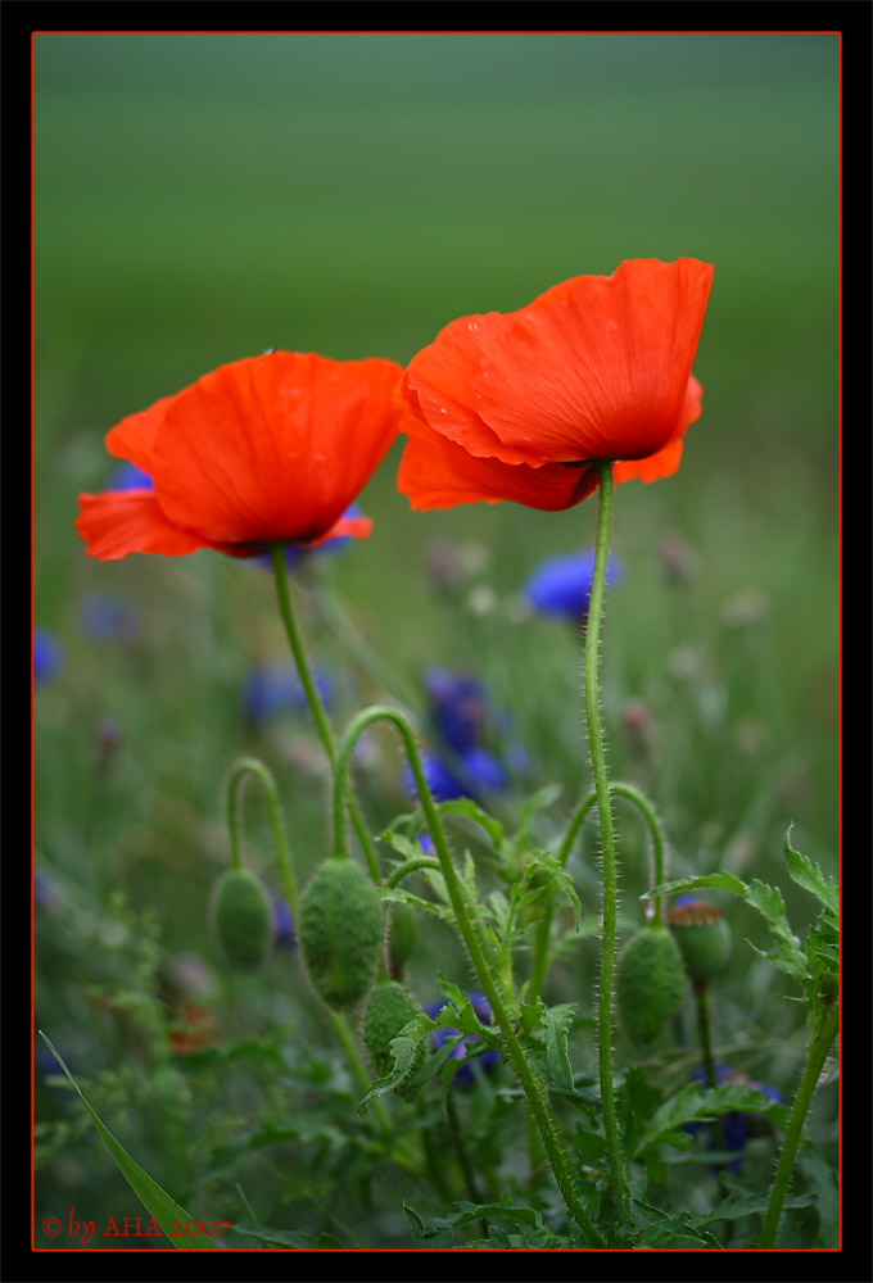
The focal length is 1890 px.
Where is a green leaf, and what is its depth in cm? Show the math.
Position in the image: (143, 1182)
Edge pixels: (40, 1030), (194, 1249)
Apparent size = √((194 - 40)² + (1249 - 1030)²) = 268 px
Real size ≈ 4.2 cm
Depth = focal length · real size / apparent size = 1890 · 4.2 / 268 = 29.6 cm
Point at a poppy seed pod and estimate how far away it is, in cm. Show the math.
Position in the image: (340, 932)
Edge pixels: (339, 858), (342, 1010)
Apparent size = √((342 - 339)² + (1010 - 858)²) = 152 px
Real size ≈ 2.3 cm
Depth = focal length · real size / apparent size = 1890 · 2.3 / 152 = 28.6 cm
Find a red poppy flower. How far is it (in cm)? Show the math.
Position in the image: (250, 459)
Edge pixels: (76, 526), (399, 398)
Apparent size = √((399 - 76)² + (526 - 398)²) = 347 px
Real size ≈ 5.8 cm
Depth = focal length · real size / apparent size = 1890 · 5.8 / 347 = 31.6 cm
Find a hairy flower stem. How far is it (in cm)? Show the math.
Position in the image: (605, 837)
Edge pixels: (600, 462), (625, 1216)
Apparent size = √((625 - 600)² + (1216 - 462)²) = 754 px
Real size ≈ 11.6 cm
Depth = focal length · real size / apparent size = 1890 · 11.6 / 754 = 29.1 cm
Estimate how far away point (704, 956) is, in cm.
33.5
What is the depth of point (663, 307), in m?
0.293
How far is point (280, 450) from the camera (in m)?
0.311
